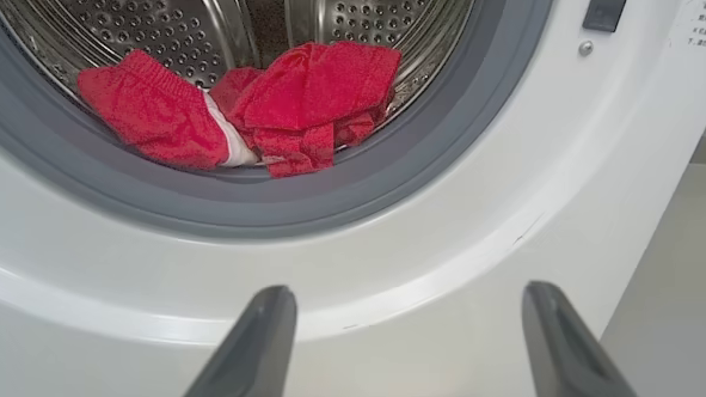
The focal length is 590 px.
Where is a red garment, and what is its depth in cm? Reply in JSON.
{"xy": [304, 108], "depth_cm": 40.0}
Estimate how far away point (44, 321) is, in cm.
35.5
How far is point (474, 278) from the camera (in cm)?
41.6
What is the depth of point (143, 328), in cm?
38.4
